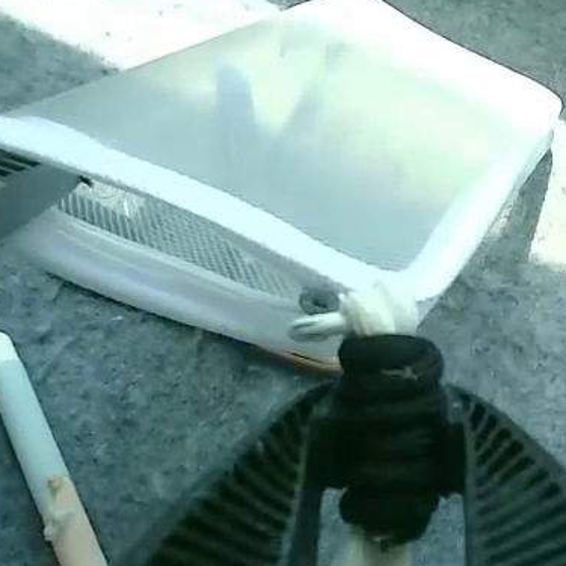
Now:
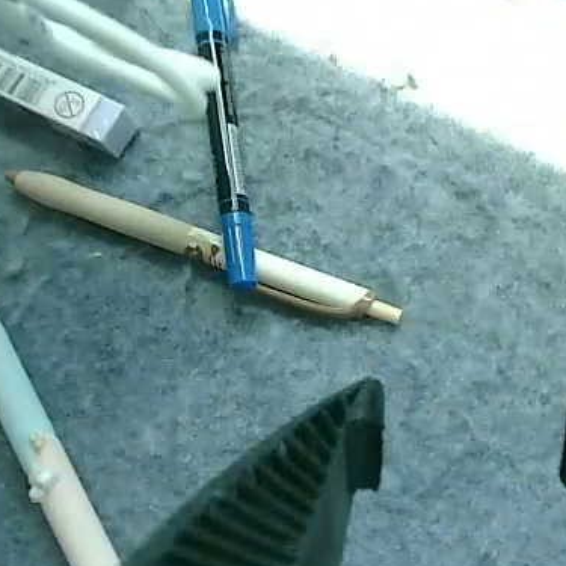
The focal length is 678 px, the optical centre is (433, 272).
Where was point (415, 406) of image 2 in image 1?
hidden
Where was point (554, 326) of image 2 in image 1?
[527, 385]
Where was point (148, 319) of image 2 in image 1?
[161, 376]
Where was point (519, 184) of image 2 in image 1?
[494, 262]
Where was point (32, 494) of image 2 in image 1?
[46, 531]
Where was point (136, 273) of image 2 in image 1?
[153, 335]
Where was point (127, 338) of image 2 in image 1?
[141, 393]
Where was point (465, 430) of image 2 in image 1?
hidden
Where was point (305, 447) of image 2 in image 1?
on the gripper
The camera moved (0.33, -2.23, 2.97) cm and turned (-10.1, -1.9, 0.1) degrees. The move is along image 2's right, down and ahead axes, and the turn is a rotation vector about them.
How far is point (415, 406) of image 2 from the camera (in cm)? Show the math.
Match in image 1: hidden, so can't triangulate
Depth ~ 22.5 cm
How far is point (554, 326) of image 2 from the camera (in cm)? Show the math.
Match in image 1: (527, 385)
Lens distortion: small
Corrected for the turn = (527, 385) rotated by (10.1, 1.9, -0.1) degrees = (549, 265)
Parallax in y = 265 - 326 = -61 px
Pixels from centre = 265 - 272 = -7 px
Depth = (focal length * move down - pixels from centre * move ahead) / parallax = (678 * (-2.23) - (-7) * 2.97) / (-61) = (-1511.94 - (-20.79)) / (-61) = -1491.15 / (-61) = 24.4 cm
